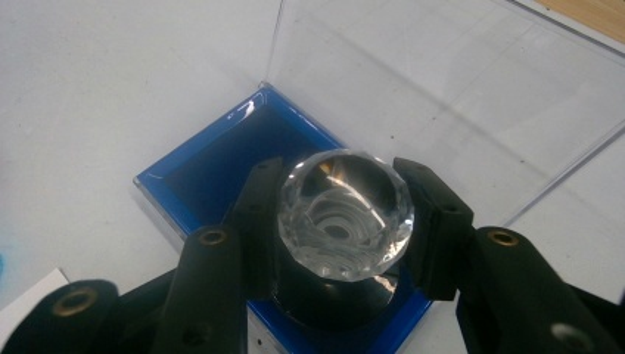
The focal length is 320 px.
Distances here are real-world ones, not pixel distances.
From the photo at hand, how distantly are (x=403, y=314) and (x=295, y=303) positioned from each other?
5.5 centimetres

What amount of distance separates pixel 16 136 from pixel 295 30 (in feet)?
0.590

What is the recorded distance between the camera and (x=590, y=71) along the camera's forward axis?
215 millimetres

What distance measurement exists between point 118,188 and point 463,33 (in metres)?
0.245

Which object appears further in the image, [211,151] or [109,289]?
[211,151]

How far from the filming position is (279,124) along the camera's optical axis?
168mm

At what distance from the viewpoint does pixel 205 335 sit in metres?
0.049

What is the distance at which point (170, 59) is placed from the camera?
0.684 ft

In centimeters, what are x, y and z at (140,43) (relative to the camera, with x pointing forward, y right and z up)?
(21.5, -11.6, 9.0)

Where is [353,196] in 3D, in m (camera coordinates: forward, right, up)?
(0.086, 0.011, -0.005)

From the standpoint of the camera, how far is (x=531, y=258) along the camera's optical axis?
64 mm

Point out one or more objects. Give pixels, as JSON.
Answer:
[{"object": "stamp", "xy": [344, 214]}]

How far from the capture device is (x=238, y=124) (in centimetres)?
16.7

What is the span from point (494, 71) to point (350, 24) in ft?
0.341

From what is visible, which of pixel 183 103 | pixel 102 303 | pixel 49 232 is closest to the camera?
pixel 102 303

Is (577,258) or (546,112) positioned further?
(546,112)

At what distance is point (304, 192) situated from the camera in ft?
0.282

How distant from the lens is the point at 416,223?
0.084 m
